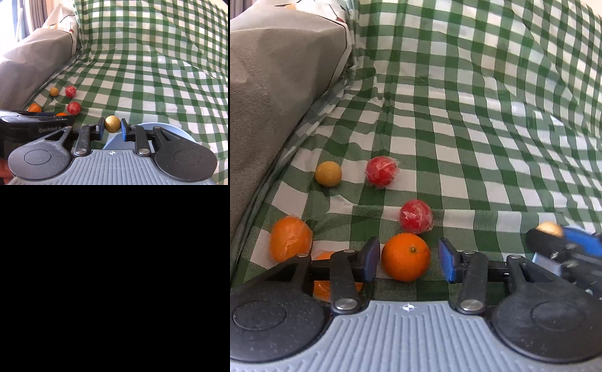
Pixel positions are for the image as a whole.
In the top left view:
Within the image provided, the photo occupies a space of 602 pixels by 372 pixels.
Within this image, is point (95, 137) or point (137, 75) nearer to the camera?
point (95, 137)

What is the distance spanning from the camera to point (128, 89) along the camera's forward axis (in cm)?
30.3

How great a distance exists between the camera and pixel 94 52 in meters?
0.462

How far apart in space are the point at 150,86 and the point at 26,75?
0.367 m

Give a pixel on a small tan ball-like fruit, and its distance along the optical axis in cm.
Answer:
(112, 124), 12.1 cm

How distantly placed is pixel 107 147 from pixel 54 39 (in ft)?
1.172

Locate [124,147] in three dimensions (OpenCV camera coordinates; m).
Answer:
(0.021, 0.092, 0.174)

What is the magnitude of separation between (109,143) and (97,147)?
0.036 meters

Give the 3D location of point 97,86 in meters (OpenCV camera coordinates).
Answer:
(-0.043, -0.025, 0.310)

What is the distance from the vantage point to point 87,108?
24.8cm

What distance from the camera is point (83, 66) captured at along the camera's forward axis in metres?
0.393

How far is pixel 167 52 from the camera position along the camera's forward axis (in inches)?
15.86

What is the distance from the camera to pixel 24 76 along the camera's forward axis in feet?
0.719

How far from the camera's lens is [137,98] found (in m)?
0.277

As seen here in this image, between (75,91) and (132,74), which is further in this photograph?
(132,74)

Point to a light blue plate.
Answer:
[171,128]

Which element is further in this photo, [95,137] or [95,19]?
[95,19]

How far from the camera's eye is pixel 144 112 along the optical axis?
0.246m

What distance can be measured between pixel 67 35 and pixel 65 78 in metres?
0.170
